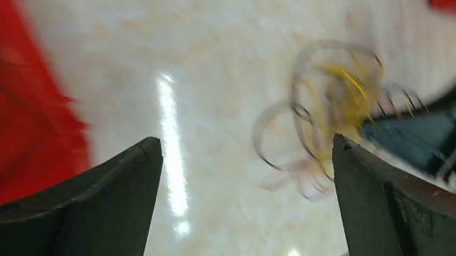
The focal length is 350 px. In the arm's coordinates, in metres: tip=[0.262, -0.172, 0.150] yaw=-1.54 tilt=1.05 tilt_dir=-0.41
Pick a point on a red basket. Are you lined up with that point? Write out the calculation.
Red basket: pixel (22, 144)
Spot straight below the gripper: (141, 130)
Gap right in the image: about -0.077 m
Gap up in the image: about -0.006 m
Image right, in the arm's axes = (cos(yaw), sin(yaw)) = (cos(-1.54), sin(-1.54)) = (0.031, -1.000)
Image up, in the arm's axes = (-sin(yaw), cos(yaw)) = (1.000, 0.031)
Move = gap right * image right + gap up * image up = -0.077 * (0.031, -1.000) + (-0.006) * (1.000, 0.031) = (-0.008, 0.077) m
New position = tip + move = (0.262, -0.172) + (-0.008, 0.077) = (0.254, -0.095) m
Distance to move = sqrt((-0.008)^2 + 0.077^2) = 0.077 m
Lined up (within 0.02 m)? 0.077 >= 0.02, so no
